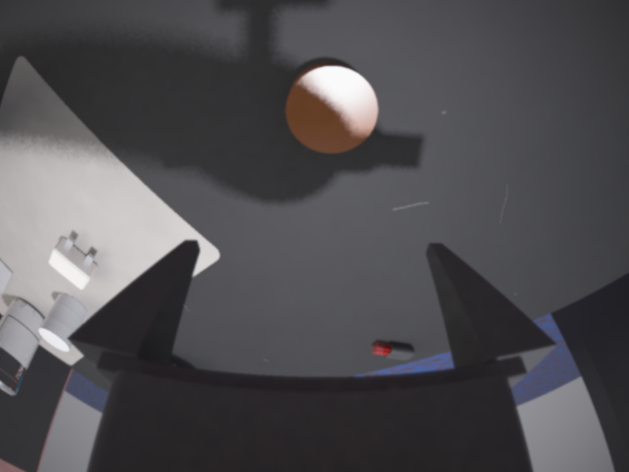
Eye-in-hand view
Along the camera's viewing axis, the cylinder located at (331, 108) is 12.1 centimeters out.
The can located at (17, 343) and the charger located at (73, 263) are 20.7 centimeters apart.
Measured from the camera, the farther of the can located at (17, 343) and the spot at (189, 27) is the can located at (17, 343).
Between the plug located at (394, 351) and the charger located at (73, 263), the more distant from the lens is the plug.
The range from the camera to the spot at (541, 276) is 22.7 centimeters.
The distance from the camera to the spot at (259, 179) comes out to 16.7 centimeters.
